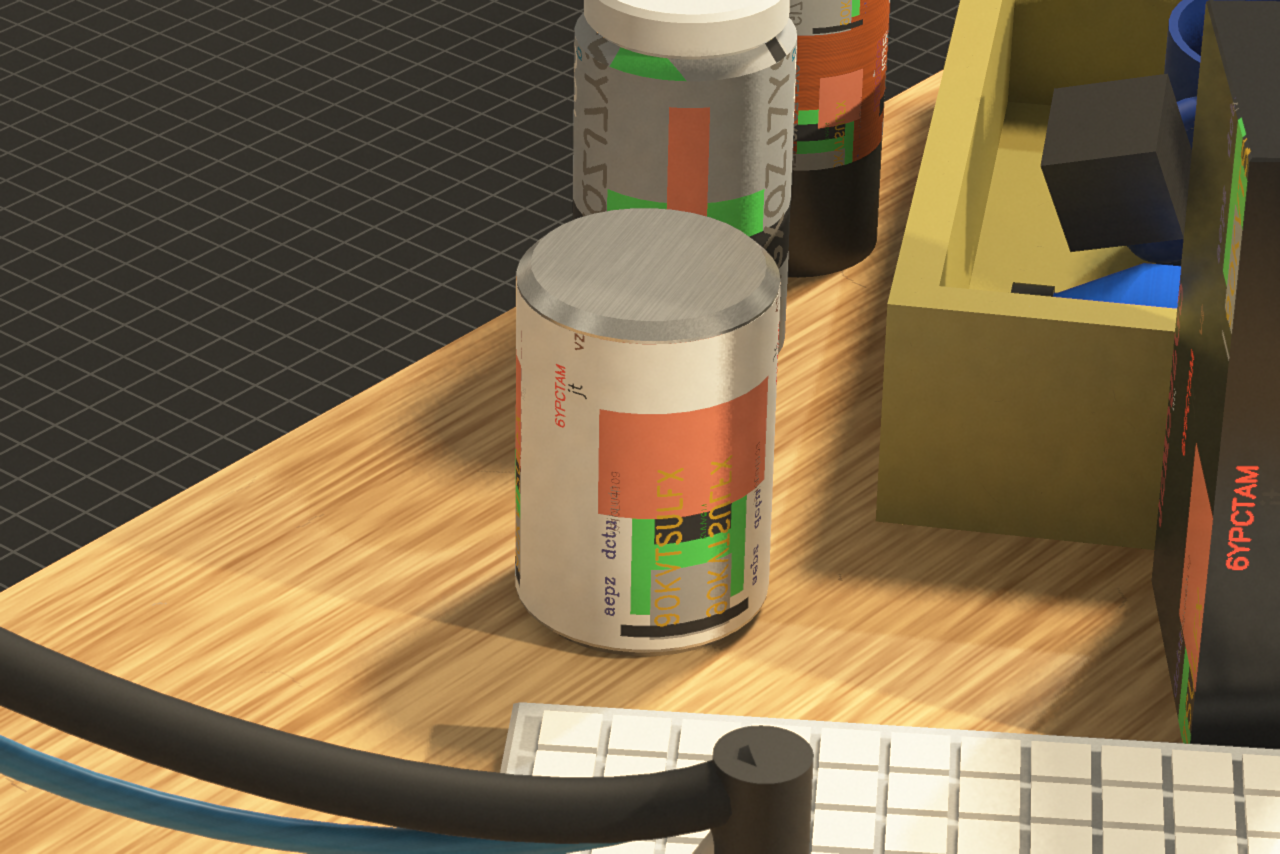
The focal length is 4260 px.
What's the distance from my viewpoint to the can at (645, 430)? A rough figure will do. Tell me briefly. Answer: I'd say 1.2 m.
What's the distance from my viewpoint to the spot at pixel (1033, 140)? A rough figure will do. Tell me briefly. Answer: I'd say 1.5 m.
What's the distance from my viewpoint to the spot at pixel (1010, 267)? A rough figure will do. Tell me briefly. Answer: I'd say 1.4 m.
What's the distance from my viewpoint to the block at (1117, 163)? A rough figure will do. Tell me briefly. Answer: I'd say 1.3 m.
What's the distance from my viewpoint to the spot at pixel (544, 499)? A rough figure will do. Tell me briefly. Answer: I'd say 1.2 m.
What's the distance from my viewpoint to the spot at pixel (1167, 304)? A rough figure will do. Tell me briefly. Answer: I'd say 1.3 m.
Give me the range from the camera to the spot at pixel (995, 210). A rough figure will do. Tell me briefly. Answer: Estimated at 1.5 m.
